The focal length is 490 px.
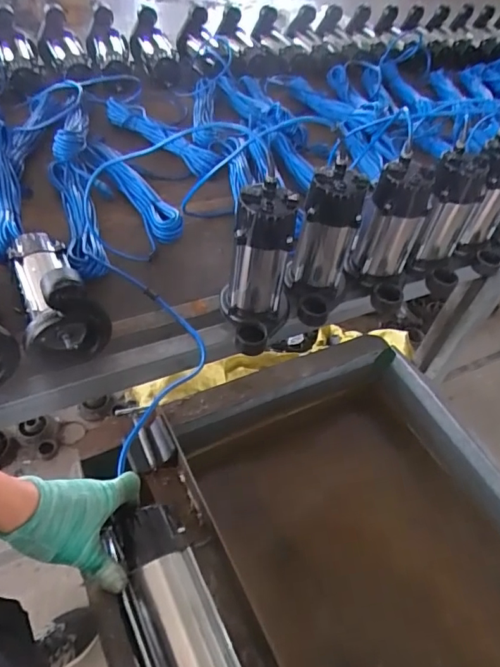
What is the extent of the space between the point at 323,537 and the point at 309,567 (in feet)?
0.164

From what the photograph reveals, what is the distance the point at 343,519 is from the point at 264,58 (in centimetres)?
125.6

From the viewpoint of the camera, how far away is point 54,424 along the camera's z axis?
1.514 meters

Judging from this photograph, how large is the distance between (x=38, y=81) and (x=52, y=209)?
42.3cm

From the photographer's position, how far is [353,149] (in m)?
1.132

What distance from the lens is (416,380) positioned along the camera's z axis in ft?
2.701

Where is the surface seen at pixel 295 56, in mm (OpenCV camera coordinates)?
(135, -815, 1434)

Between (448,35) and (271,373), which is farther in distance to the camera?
(448,35)

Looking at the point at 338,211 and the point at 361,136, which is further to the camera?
the point at 361,136

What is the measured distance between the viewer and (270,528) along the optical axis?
807mm

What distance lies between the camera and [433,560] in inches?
30.15

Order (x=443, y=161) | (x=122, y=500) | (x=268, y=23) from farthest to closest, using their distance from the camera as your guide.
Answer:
(x=268, y=23), (x=443, y=161), (x=122, y=500)

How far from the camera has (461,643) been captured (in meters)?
0.702

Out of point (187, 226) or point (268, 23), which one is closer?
point (187, 226)

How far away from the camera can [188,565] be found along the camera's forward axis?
50.7 cm

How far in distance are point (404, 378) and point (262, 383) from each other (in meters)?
0.256

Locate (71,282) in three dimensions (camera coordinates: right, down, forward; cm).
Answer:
(-23.5, -6.7, 64.3)

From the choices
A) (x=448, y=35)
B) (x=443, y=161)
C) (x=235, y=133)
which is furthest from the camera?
(x=448, y=35)

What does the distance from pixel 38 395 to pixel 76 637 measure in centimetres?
73.0

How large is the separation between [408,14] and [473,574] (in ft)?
5.633

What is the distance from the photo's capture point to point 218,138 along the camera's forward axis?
1.138m

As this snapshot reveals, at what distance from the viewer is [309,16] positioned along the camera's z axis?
1460 mm

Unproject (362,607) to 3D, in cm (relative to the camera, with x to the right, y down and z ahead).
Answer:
(17.1, 41.4, 73.7)
